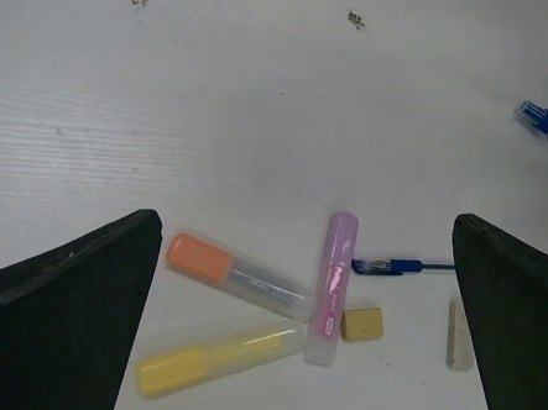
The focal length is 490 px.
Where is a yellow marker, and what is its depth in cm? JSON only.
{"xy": [193, 364], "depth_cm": 32.6}
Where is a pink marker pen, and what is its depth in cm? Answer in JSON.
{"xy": [342, 235], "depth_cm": 39.6}
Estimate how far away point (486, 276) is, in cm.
11.9
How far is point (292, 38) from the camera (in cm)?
43.8
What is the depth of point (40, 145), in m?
0.339
